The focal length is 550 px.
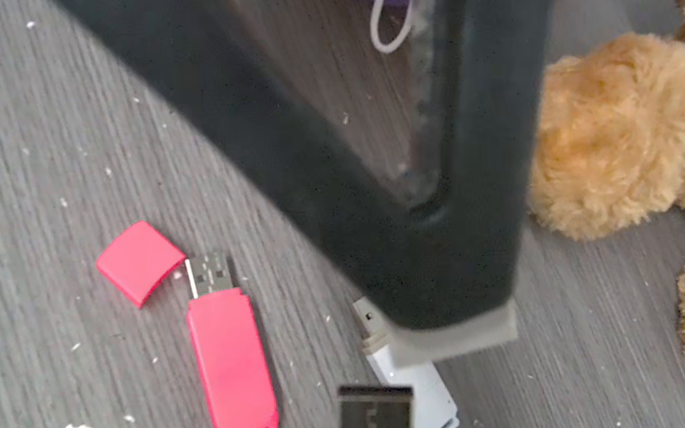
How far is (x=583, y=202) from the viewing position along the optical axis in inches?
6.84

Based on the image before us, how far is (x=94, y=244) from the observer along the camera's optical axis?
0.167 metres

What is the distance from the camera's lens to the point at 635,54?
17.8 centimetres

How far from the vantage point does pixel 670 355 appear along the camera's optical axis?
242 mm

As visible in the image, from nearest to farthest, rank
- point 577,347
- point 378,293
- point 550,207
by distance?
1. point 378,293
2. point 550,207
3. point 577,347

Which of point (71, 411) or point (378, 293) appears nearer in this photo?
point (378, 293)

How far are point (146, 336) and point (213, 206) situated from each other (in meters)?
0.043

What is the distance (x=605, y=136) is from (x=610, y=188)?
1.5cm

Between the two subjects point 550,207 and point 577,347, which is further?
point 577,347

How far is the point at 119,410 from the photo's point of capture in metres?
0.156

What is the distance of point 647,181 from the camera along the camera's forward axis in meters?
0.169

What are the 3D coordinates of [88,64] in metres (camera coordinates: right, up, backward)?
(-0.079, 0.043, -0.184)

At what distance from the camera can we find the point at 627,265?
0.813 ft

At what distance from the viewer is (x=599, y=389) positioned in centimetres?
22.0

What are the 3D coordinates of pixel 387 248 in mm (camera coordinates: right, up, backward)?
(5, -4, -61)

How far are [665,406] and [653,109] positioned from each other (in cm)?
13.4

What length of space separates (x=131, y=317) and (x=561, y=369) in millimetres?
161

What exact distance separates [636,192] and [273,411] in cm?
12.9

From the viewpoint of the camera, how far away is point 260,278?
0.597ft

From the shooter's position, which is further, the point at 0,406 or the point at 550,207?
the point at 550,207

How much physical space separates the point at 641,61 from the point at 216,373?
0.161m

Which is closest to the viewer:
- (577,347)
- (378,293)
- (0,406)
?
(378,293)

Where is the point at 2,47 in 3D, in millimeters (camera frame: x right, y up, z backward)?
(-101, 46, -176)
